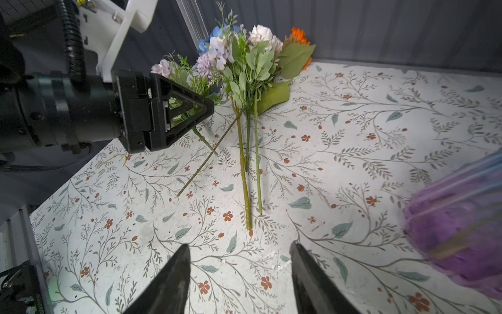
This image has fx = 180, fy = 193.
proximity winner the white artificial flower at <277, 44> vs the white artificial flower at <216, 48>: white artificial flower at <216, 48>
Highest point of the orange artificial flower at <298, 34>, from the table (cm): 7.4
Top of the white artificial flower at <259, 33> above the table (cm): 13.9
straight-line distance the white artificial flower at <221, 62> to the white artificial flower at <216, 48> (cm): 2.8
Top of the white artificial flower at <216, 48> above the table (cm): 14.4
